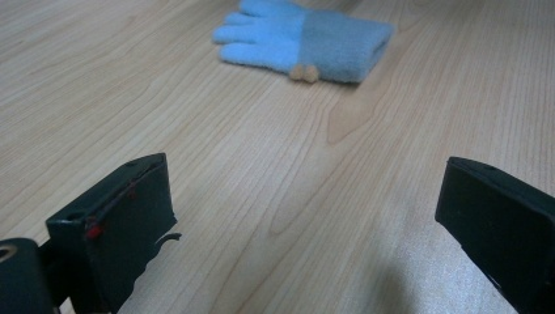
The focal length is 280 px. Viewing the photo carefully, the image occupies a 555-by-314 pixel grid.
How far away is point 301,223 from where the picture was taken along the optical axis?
0.406ft

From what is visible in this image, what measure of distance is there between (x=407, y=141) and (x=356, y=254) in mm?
69

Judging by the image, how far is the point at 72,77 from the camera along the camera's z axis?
0.21 metres

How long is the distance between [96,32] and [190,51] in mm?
102

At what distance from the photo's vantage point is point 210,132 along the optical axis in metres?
0.16

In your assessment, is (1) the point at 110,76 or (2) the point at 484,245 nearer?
(2) the point at 484,245

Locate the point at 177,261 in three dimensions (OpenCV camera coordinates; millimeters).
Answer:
(-41, 43, 117)

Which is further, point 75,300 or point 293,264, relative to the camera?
point 293,264

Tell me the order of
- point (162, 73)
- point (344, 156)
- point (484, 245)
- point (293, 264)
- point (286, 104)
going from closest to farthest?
point (484, 245), point (293, 264), point (344, 156), point (286, 104), point (162, 73)

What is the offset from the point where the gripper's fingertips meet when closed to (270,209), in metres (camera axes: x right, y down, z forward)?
(-0.013, 0.018, 0.016)

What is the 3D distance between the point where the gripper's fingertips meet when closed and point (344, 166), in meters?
0.04

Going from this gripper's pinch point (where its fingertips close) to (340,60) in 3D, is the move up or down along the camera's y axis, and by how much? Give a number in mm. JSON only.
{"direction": "up", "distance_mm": 65}

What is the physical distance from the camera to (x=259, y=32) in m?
0.21

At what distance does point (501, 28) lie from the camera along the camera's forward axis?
0.21m

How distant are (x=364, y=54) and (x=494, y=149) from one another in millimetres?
86

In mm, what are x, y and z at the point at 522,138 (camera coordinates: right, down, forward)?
(128, -10, 146)

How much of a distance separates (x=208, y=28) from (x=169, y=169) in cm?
14.7

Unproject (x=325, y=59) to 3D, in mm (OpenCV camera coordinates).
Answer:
(31, -60, 176)

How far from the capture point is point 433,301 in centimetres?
10.2

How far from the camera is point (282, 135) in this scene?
157 mm

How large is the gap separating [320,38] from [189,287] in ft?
0.53

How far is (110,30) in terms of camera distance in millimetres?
248

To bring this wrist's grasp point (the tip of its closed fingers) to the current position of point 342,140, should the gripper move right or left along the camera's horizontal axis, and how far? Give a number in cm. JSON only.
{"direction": "right", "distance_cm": 2.5}

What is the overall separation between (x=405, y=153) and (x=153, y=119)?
0.473 feet

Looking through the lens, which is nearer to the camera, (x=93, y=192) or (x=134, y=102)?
(x=93, y=192)

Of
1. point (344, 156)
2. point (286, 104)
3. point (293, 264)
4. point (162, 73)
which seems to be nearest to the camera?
point (293, 264)

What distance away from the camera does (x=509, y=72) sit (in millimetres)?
179
